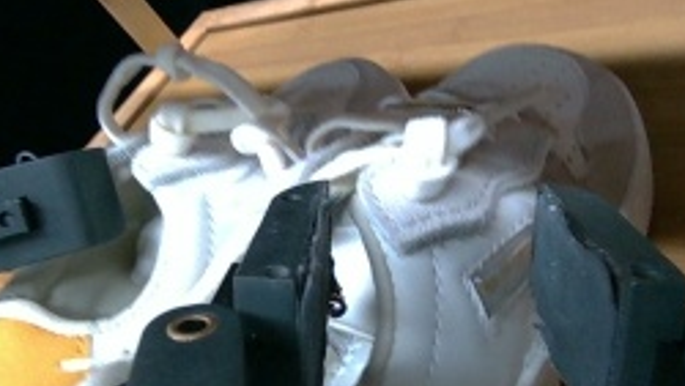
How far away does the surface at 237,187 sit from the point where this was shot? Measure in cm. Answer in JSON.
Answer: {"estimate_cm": 13.7}
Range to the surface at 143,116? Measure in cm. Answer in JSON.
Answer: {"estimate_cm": 34.4}
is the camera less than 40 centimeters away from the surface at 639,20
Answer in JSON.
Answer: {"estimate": true}
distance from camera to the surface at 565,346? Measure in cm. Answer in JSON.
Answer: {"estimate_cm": 8.1}
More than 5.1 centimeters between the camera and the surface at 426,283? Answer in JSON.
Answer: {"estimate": true}
